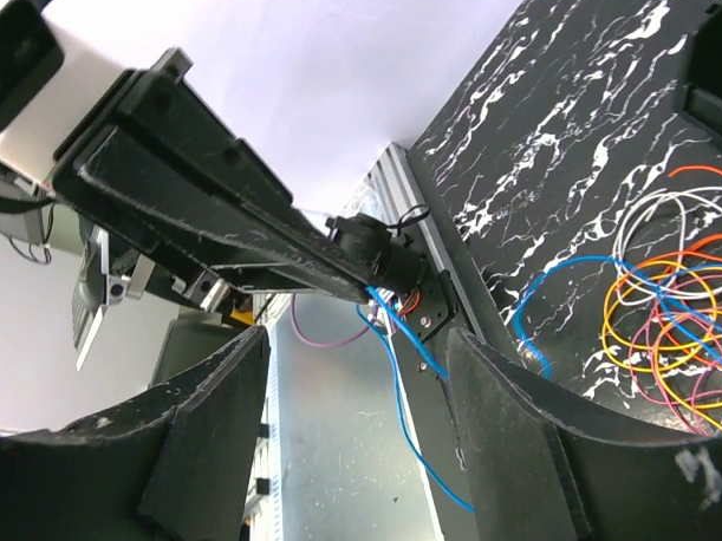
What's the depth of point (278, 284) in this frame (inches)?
around 9 inches
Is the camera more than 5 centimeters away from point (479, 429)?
yep
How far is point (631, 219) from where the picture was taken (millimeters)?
around 397 millimeters
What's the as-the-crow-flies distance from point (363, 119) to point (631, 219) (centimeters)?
around 51 centimeters
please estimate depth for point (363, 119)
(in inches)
around 31 inches
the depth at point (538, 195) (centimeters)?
around 50 centimeters
